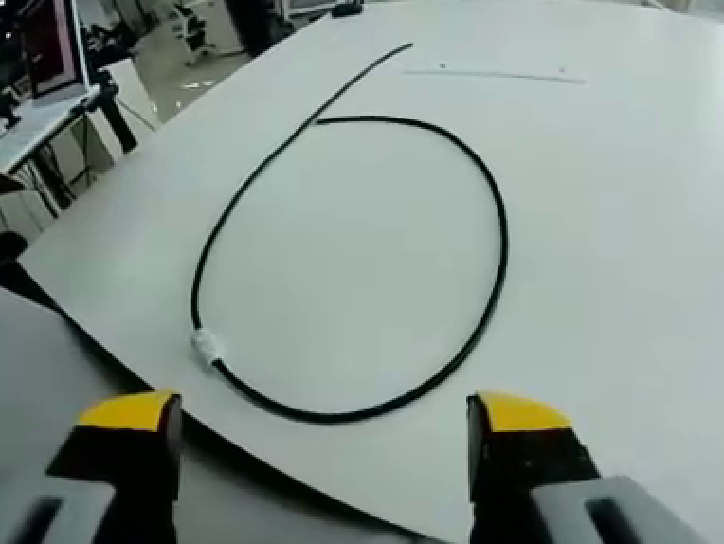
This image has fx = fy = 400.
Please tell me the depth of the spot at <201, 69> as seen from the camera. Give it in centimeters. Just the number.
363.2
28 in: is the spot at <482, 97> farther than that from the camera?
nope
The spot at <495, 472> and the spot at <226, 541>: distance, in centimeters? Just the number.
20.4
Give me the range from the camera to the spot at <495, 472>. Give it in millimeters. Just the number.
71
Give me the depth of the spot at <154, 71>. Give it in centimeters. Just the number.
407.6
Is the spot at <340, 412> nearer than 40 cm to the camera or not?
yep
